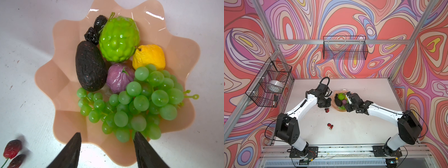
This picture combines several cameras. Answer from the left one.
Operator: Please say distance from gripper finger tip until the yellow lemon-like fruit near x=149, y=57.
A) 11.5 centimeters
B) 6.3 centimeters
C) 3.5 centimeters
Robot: A
